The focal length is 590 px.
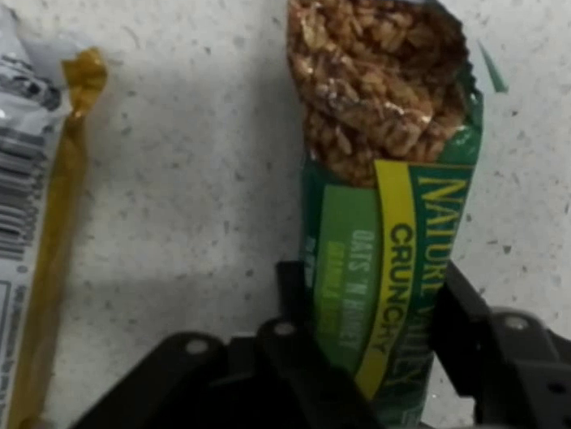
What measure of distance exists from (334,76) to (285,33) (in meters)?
0.02

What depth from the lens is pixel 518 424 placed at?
97 millimetres

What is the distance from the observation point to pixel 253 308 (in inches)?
6.92

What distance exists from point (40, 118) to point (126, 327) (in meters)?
0.07

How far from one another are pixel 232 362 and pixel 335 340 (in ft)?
0.12

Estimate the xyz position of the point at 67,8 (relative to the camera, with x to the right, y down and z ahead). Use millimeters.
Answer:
(-54, -51, 145)

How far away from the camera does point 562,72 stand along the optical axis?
0.16 m

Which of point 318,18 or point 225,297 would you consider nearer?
point 318,18

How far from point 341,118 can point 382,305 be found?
0.05 meters

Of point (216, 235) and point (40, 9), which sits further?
point (216, 235)

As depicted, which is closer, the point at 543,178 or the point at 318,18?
the point at 318,18

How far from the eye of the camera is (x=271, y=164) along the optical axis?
0.16 metres

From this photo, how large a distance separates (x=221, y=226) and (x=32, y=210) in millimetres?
51

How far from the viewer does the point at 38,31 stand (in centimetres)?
14.7

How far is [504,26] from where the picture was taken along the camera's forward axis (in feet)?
0.51

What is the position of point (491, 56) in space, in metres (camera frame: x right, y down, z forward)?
(0.053, -0.041, 0.157)

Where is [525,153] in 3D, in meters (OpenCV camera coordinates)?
(0.065, -0.017, 0.166)

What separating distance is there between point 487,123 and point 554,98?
0.02 meters

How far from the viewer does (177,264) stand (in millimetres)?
170

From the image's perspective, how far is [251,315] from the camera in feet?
0.58

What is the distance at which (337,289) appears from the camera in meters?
0.15
